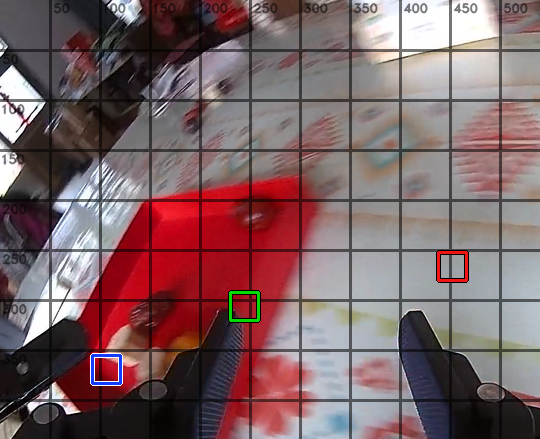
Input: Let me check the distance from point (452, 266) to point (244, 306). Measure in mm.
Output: 130 millimeters
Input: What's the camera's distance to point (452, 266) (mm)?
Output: 198 millimeters
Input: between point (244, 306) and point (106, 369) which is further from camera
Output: Point (106, 369)
